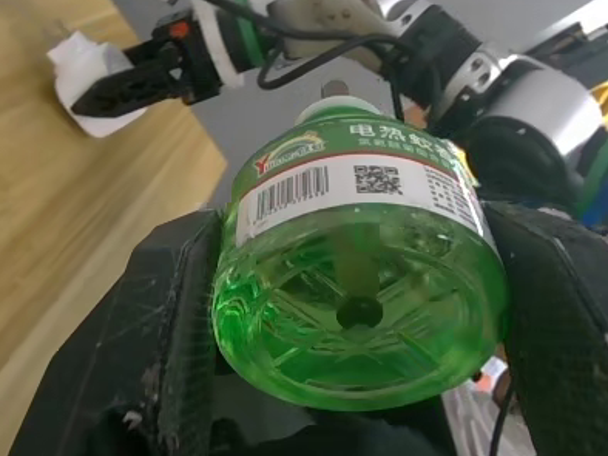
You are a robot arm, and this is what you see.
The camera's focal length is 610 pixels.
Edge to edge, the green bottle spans 4 cm.
